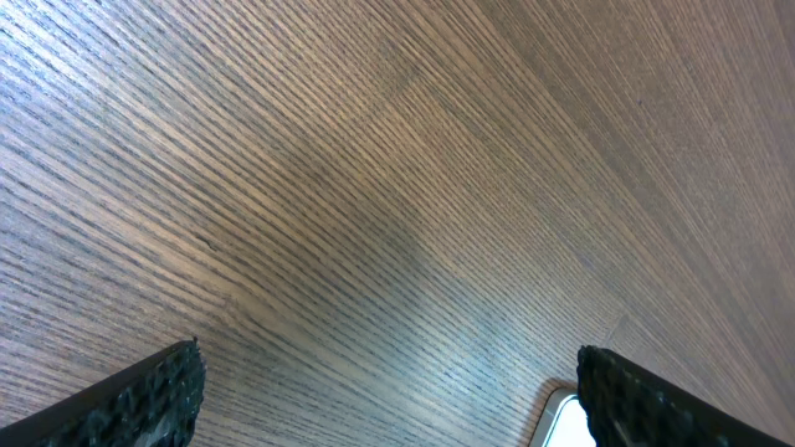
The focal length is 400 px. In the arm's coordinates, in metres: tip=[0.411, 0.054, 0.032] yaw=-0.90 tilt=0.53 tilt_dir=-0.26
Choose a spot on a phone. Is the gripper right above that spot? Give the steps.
Phone: pixel (562, 410)
Where the gripper would land: (337, 306)
Offset right in the picture ~ 0.106 m
Offset up in the picture ~ -0.065 m
Picture right, in the arm's axes = (cos(yaw), sin(yaw)) = (cos(-0.90), sin(-0.90)) = (0.622, -0.783)
Picture up, in the arm's axes = (-sin(yaw), cos(yaw)) = (0.783, 0.622)
Move = offset right * picture right + offset up * picture up = 0.106 * (0.622, -0.783) + (-0.065) * (0.783, 0.622) = (0.015, -0.123) m
Target = tip + move = (0.411, 0.054) + (0.015, -0.123) = (0.426, -0.069) m
Distance to move = sqrt(0.015**2 + (-0.123)**2) = 0.124 m
Lined up (within 0.02 m)? 0.124 >= 0.02, so no
